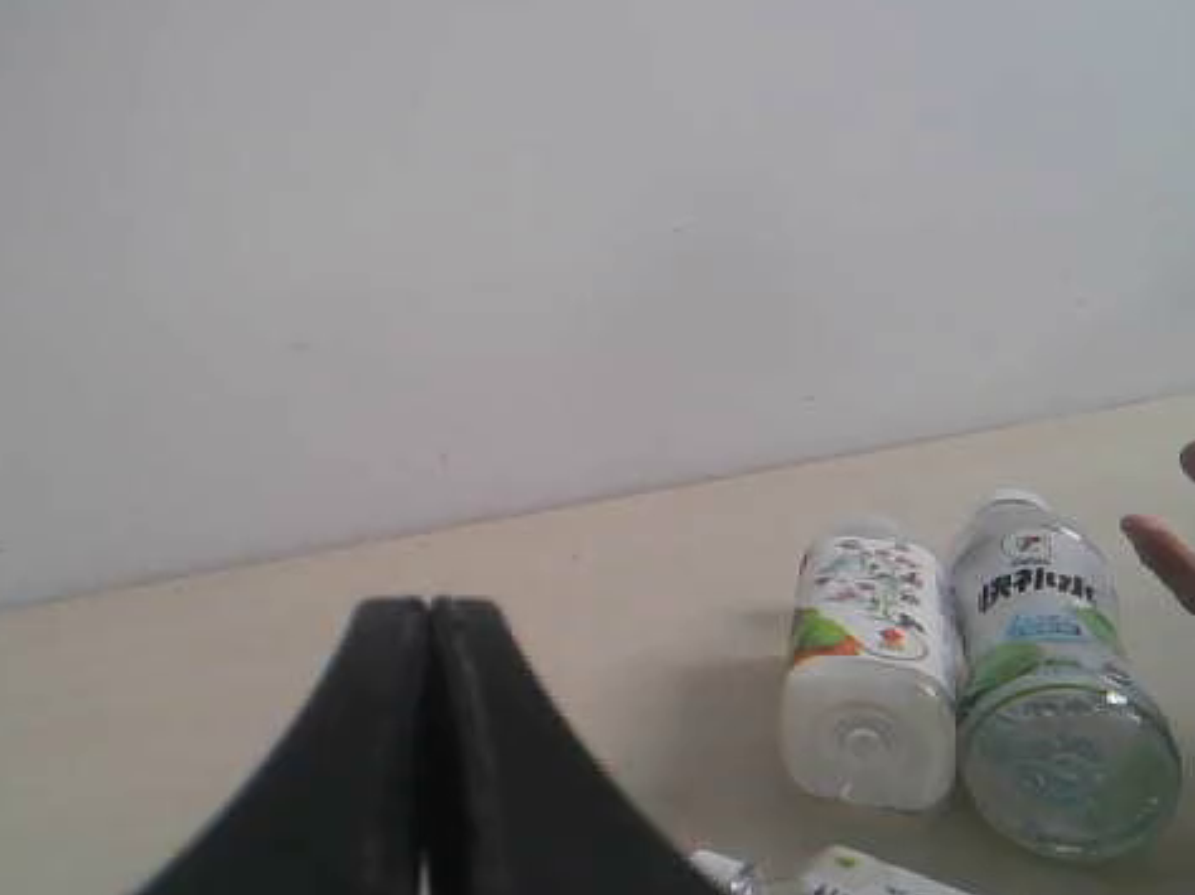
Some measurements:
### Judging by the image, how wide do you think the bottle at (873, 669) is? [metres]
approx. 0.059 m

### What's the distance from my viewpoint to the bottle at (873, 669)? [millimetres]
approx. 461 mm

